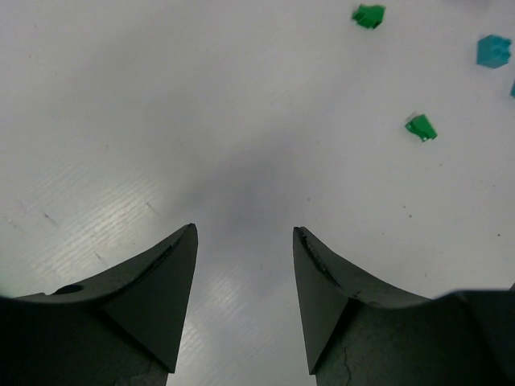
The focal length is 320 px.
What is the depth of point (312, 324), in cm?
10.6
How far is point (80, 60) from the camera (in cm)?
28.5
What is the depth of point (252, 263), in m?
0.32
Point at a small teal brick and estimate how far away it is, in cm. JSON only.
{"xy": [494, 54], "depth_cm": 39.7}
